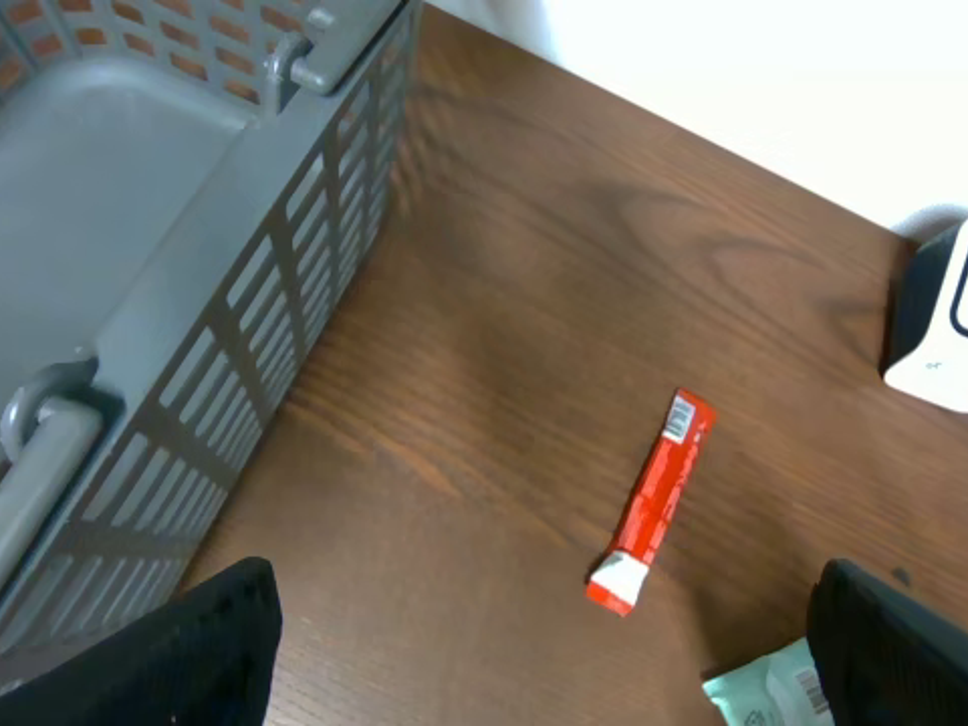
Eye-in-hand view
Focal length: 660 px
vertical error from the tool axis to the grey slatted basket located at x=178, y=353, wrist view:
Up by 1.2cm
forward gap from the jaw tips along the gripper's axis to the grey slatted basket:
5.6cm
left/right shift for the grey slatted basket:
Left by 7.7cm
